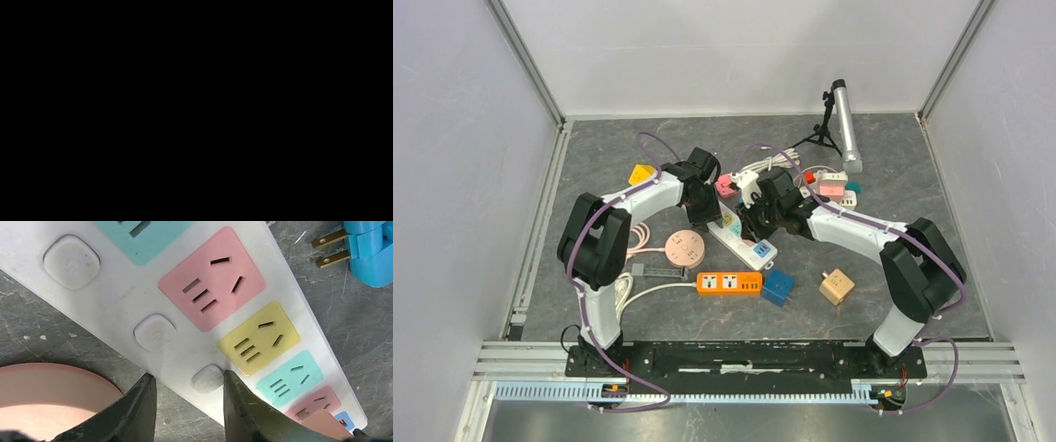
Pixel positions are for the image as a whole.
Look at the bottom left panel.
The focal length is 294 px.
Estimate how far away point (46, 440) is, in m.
0.14
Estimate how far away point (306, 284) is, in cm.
16.7
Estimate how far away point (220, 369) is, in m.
0.14
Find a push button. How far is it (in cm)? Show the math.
Position in the image: (208, 378)
Endpoints: (195, 388), (221, 371)
Apparent size = sqrt((221 - 195)^2 + (388 - 371)^2) = 31 px
Real size ≈ 1.6 cm
Distance from the camera = focal length * real size / apparent size = 294 * 1.6 / 31 = 15.2 cm
